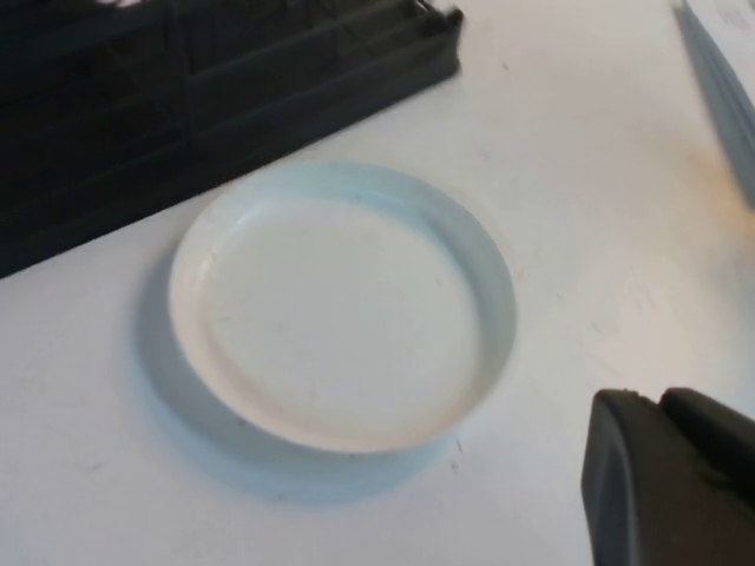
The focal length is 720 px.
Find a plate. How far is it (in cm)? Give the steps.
Location: (345, 307)
Opposite edges: (170, 307), (514, 307)
Apparent size = 514 - 170 = 344 px
Real size: about 18.4 cm
Depth = focal length * real size / apparent size = 720 * 18.4 / 344 = 38.5 cm
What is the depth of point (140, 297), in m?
0.393
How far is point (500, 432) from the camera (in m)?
0.368
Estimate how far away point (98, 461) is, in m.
0.341
